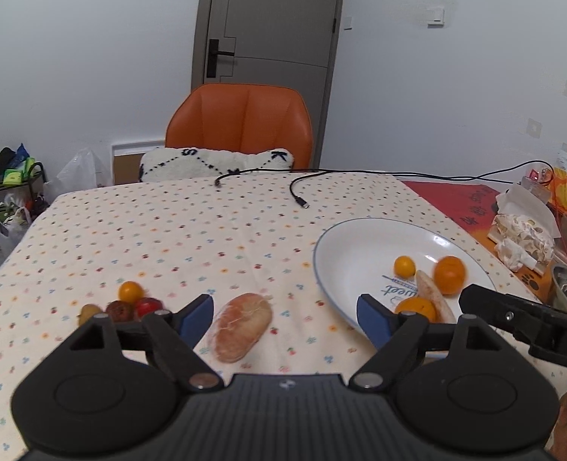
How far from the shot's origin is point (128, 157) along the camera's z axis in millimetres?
1407

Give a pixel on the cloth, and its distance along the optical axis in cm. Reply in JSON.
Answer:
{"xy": [289, 332], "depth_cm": 22.9}

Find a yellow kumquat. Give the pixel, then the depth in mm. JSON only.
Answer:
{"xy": [130, 292], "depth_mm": 217}

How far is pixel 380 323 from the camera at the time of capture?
112 mm

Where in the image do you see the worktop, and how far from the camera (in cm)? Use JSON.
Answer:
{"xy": [176, 225], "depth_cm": 35.4}

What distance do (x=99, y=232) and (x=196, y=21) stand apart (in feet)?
4.932

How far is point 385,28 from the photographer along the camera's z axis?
1.096 meters

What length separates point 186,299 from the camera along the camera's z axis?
246 mm

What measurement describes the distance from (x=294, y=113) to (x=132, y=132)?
112.5 cm

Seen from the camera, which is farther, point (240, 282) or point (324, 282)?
point (240, 282)

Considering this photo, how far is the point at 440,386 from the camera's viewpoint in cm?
5.0

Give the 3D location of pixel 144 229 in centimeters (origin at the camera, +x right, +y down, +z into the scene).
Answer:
(-18.3, -0.2, 33.8)

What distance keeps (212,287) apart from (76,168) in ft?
4.678

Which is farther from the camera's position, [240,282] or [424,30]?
[424,30]

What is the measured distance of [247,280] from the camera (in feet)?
0.916

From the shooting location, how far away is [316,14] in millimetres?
1375

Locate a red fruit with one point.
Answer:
[148,306]

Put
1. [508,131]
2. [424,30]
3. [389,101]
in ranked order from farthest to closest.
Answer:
[389,101] > [424,30] > [508,131]

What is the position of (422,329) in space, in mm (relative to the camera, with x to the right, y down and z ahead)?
(48, 34, 83)

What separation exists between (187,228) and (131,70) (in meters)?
1.465

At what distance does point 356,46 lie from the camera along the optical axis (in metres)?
1.350
